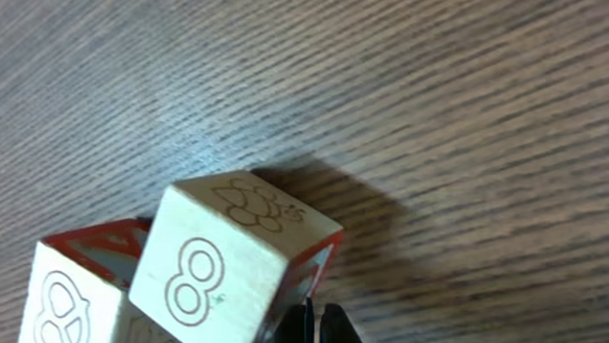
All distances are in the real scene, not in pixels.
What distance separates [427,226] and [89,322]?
79mm

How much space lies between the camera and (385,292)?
10.6cm

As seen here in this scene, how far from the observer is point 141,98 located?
5.24 inches

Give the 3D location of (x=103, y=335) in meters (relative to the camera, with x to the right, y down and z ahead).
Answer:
(-0.044, 0.036, 0.103)

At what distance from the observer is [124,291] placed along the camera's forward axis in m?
0.10

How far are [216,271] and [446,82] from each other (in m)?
0.06

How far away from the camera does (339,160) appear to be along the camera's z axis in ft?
0.36

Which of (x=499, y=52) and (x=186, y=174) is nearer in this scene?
(x=499, y=52)

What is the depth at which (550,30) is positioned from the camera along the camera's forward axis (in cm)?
8.7

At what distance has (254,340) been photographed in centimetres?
8.7

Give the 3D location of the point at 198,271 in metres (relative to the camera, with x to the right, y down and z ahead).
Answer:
(-0.020, 0.019, 0.090)

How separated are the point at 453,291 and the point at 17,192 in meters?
0.15

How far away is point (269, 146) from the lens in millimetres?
116

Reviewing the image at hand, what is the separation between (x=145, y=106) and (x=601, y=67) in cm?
11.3

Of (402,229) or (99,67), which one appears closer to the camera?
(402,229)

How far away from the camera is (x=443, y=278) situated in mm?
100

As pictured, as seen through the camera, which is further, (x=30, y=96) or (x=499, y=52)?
(x=30, y=96)
